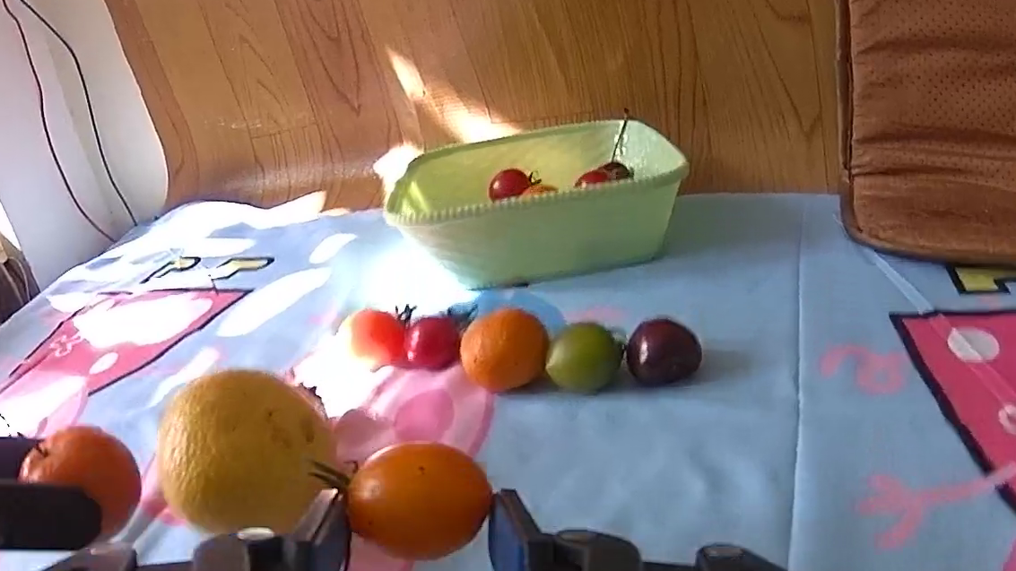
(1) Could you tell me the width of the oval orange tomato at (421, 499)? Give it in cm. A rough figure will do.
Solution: 3 cm
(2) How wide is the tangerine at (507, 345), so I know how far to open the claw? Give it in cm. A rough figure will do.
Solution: 4 cm
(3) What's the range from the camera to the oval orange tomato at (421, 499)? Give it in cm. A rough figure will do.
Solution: 14 cm
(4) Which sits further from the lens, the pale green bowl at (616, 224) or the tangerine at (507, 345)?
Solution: The pale green bowl
